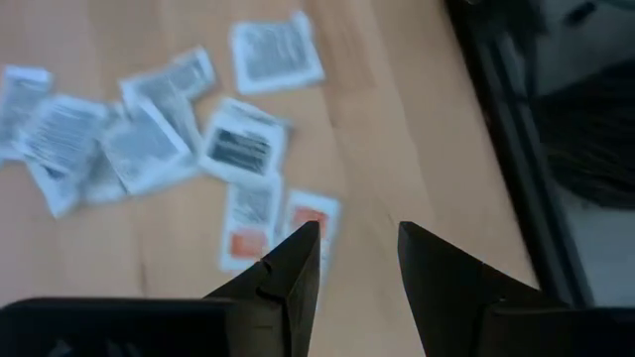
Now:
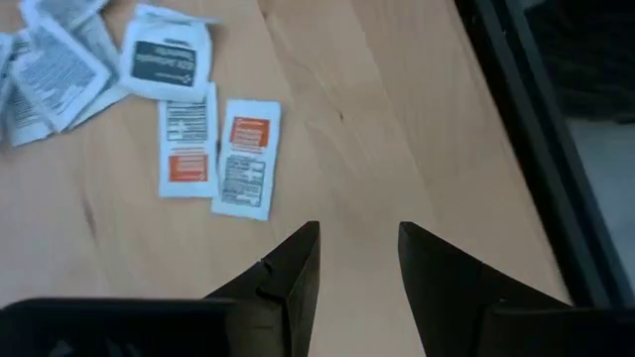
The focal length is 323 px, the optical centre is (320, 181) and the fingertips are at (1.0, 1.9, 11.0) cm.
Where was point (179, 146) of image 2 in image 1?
[242, 225]
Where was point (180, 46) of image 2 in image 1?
[256, 138]
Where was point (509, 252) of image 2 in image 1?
out of view
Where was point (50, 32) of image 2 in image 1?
[144, 110]
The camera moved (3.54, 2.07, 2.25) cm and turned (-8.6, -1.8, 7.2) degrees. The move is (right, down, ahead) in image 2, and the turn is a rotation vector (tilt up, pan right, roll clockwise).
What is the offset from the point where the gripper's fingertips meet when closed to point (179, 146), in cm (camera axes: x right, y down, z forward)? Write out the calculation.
Match in image 1: (242, 225)
Lens distortion: small
Without the rotation = (242, 225) rotated by (8.6, 1.8, -7.2) degrees = (256, 185)
Disparity in x = 256 - 179 = 77 px
Pixels from centre = 256 - 320 = -64 px
Depth = (focal length × move right - pixels from centre × move ahead) / disparity = (323 × 3.54 - (-64) × 2.25) / 77 = (1143.42 - (-144)) / 77 = 1287.42 / 77 = 16.7 cm
Right of the camera = (x - centre x) × depth / focal length = (179 - 320) × 16.7 / 323 = -7.3 cm
Down from the camera = (y - centre y) × depth / focal length = (146 - 181) × 16.7 / 323 = -1.8 cm
From the fingertips = (right, down, depth) - fingertips = (-7.3, -1.8, 16.7) - (1.0, 1.9, 11.0) = (-8.3, -3.7, 5.7) cm
Is that point where the fingertips would close? no
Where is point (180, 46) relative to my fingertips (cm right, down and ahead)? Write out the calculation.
Match in image 1: (256, 138)
Lens distortion: small
Without the rotation = (256, 138) rotated by (8.6, 1.8, -7.2) degrees = (257, 96)
Disparity in x = 257 - 180 = 77 px
Pixels from centre = 257 - 320 = -63 px
Depth = (focal length × move right - pixels from centre × move ahead) / disparity = (323 × 3.54 - (-63) × 2.25) / 77 = (1143.42 - (-141.75)) / 77 = 1285.17 / 77 = 16.7 cm
Right of the camera ≈ -7.3 cm
Down from the camera ≈ -7.1 cm
From the fingertips = (right, down, depth) - fingertips = (-7.3, -7.1, 16.7) - (1.0, 1.9, 11.0) = (-8.3, -9.0, 5.7) cm
Is that point where the fingertips would close? no
